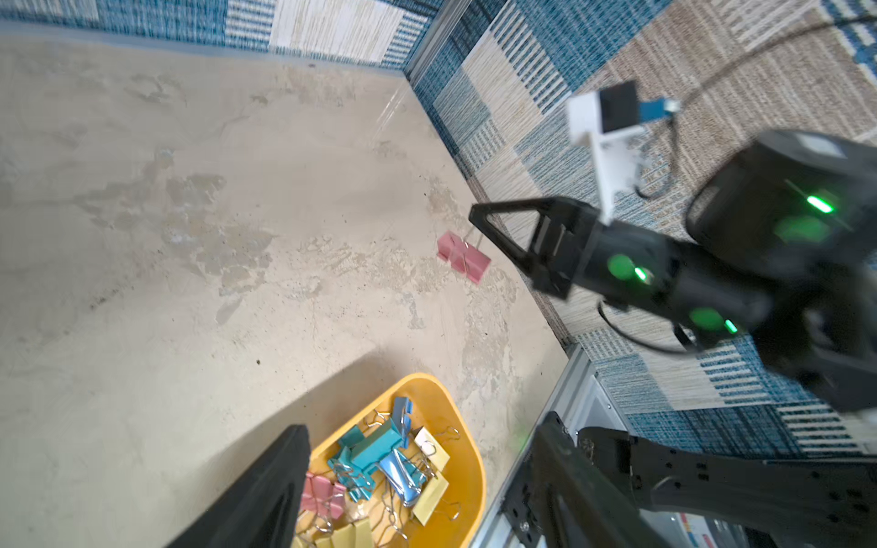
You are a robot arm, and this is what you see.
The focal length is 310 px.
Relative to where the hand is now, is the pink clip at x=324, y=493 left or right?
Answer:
left
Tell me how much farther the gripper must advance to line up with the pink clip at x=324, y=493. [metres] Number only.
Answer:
0.111
